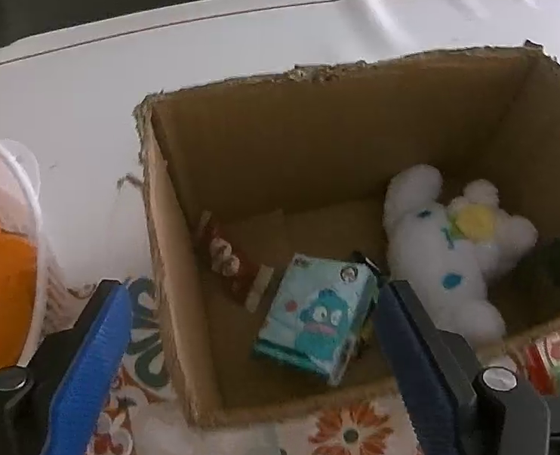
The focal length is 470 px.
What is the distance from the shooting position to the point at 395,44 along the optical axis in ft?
1.422

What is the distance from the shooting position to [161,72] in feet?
1.346

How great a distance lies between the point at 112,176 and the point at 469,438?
0.343 meters

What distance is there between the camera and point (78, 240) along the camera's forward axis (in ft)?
1.099

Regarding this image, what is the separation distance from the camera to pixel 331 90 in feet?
0.732

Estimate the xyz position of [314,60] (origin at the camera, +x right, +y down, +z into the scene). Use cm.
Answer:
(3.4, -15.7, 42.1)

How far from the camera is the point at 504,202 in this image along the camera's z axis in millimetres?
313

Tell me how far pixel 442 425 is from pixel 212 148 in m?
0.197

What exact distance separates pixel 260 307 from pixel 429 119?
0.163 meters

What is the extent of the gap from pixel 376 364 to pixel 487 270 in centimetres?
9.5

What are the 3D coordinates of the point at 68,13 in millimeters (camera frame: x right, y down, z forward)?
(-232, -229, 430)

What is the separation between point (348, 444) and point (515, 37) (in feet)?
1.470

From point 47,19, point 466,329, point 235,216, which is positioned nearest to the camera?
point 466,329

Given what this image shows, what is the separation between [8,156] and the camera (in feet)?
0.908

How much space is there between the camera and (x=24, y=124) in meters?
0.383

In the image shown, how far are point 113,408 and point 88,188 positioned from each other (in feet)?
0.577

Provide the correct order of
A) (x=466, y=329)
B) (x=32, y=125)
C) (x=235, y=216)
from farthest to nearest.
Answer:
(x=32, y=125), (x=235, y=216), (x=466, y=329)

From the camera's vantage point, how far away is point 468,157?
1.062 feet

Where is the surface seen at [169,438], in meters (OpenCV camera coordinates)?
(-0.070, 0.141, 0.279)

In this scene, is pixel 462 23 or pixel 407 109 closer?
pixel 407 109

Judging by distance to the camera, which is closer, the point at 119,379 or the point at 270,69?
the point at 119,379

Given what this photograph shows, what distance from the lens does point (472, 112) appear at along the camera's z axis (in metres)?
0.269

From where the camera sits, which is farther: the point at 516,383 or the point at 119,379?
the point at 119,379
